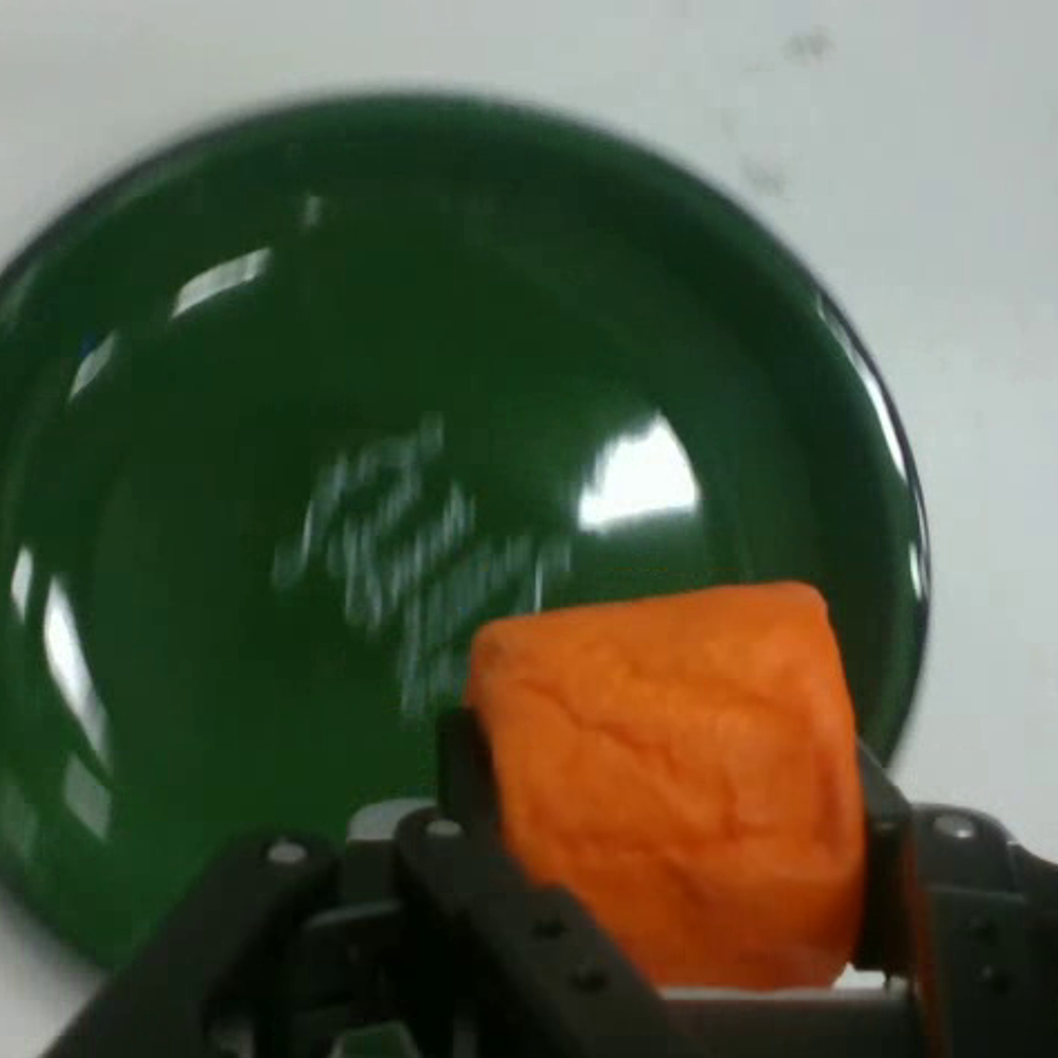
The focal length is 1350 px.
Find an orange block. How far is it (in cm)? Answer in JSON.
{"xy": [608, 724], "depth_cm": 14.7}
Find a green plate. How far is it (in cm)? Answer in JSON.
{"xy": [360, 380], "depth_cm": 33.4}
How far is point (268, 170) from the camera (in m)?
0.332
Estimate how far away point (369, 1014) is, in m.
0.127
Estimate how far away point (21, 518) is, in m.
0.321
